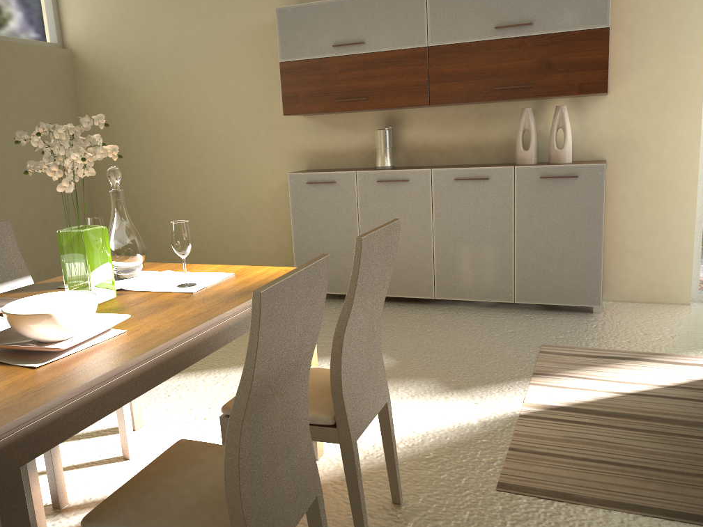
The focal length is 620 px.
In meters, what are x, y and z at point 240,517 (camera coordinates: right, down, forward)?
(-0.23, 0.52, 1.27)

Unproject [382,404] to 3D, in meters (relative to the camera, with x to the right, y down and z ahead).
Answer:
(0.11, 0.47, 2.07)

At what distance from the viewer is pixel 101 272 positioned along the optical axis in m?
2.02

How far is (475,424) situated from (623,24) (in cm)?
294

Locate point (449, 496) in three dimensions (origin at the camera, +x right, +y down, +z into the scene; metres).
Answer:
(0.35, 0.84, 2.22)

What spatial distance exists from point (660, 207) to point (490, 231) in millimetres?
1159

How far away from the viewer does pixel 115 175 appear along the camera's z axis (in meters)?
2.31

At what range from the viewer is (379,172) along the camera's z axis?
4.57 meters

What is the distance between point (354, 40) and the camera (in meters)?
4.44

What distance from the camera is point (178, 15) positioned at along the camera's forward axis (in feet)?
17.4

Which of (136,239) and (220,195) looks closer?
(136,239)

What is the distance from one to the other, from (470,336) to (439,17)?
2.16m

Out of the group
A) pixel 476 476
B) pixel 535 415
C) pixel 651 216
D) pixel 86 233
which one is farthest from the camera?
pixel 651 216

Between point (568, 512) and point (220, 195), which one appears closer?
point (568, 512)

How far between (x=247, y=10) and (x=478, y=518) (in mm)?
4367

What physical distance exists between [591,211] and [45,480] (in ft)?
11.4

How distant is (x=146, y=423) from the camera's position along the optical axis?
9.62 feet

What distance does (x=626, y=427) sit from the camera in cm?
264

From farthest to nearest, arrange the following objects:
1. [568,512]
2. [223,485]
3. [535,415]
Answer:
[535,415] > [568,512] > [223,485]

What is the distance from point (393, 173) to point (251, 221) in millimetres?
1538

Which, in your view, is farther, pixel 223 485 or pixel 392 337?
pixel 392 337

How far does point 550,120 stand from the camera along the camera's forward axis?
14.4ft

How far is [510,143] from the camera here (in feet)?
14.8
